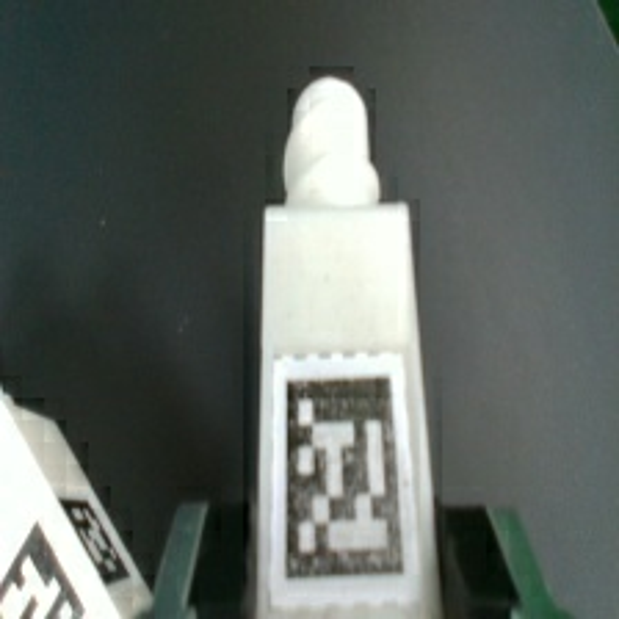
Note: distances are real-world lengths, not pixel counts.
**Any idea how far the spot at pixel 460,250 is from the spot at pixel 443,230?**
0.3 in

**Find the distance between the spot at pixel 156,357 and the camera.**
6.2 in

**What's the z-distance of the spot at pixel 181,136 from the camera?**
6.8 in

**Please report the distance between the lens and the spot at pixel 158,393.**
6.1 in

**Out of the spot at pixel 92,493 and the spot at pixel 374,335, which is closer in?**
the spot at pixel 374,335

**Distance of the spot at pixel 460,250 from camera < 3.4 in?**
nope

